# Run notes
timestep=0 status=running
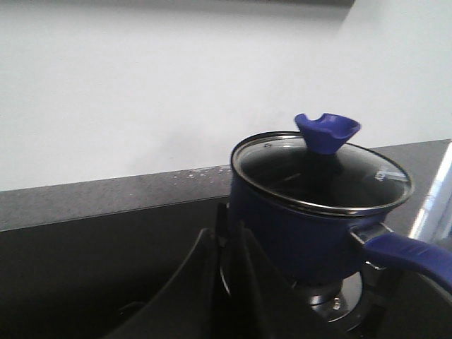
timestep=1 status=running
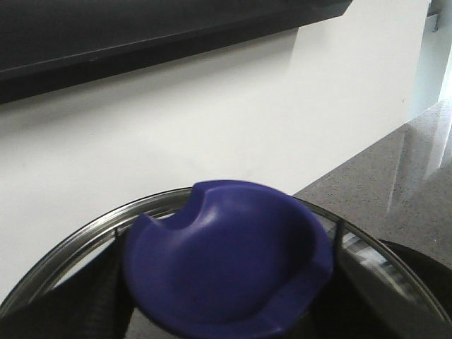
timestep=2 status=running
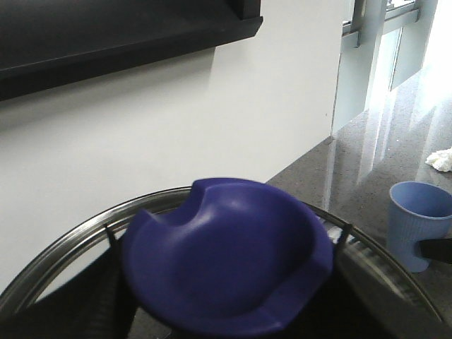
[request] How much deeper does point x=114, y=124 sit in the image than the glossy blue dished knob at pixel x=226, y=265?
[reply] 288 millimeters.
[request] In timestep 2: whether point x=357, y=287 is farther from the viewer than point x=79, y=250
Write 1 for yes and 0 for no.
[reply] 0
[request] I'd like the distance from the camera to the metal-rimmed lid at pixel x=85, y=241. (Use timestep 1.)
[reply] 165 millimeters.
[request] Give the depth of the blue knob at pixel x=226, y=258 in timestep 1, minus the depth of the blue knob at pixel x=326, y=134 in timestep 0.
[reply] -199 millimeters.
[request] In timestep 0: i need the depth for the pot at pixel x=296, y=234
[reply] 299 millimeters.
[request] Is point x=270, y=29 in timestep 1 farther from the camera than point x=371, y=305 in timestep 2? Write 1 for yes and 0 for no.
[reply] 1
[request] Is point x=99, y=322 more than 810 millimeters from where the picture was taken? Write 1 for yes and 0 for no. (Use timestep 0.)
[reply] 0
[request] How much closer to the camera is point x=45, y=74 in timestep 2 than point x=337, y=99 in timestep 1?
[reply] 339 millimeters.
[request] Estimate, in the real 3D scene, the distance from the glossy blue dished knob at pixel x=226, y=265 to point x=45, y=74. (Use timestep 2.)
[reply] 224 millimeters.
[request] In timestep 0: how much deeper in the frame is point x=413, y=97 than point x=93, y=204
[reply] 237 millimeters.
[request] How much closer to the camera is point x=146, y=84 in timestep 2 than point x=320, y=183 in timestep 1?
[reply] 237 millimeters.
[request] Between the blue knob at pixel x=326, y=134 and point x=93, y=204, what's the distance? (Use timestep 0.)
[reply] 353 millimeters.
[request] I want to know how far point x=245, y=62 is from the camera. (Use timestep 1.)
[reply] 429 millimeters.
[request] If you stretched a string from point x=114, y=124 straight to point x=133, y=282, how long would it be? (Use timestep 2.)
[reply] 325 millimeters.
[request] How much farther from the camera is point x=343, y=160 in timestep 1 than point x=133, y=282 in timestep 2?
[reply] 611 millimeters.
